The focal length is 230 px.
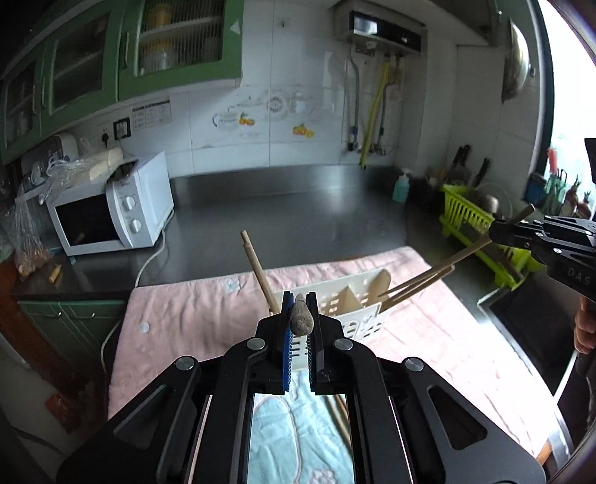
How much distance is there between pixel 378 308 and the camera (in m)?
0.30

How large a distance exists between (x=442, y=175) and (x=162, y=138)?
1.29 meters

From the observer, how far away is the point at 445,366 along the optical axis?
328 mm

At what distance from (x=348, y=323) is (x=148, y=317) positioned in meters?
0.41

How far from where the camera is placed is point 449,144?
3.049 ft

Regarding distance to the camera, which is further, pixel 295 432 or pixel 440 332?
pixel 440 332

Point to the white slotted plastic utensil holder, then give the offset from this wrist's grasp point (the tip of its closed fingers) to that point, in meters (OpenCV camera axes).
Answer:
(358, 317), offset (0.079, 0.069, 0.164)

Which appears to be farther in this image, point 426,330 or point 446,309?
point 446,309

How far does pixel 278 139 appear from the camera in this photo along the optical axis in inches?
35.78

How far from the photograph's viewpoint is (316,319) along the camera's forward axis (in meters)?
0.10

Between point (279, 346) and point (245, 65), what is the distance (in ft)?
3.19

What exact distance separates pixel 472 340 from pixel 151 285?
2.562 ft

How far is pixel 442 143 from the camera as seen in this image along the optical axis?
93.0 centimetres

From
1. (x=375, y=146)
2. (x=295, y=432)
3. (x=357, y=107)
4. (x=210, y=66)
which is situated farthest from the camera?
(x=375, y=146)

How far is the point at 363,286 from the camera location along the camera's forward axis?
0.36m

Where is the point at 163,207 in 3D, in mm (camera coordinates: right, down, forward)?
(-496, -119, 724)

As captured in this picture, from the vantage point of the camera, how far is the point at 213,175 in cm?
89.7

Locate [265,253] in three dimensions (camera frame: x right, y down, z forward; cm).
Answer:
(-9.6, 3.6, 63.4)

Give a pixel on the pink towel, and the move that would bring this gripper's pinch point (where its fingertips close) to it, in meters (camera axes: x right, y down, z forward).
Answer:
[186, 309], offset (-0.244, 0.113, 0.305)

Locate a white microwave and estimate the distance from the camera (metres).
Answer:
[112,212], 0.500 metres
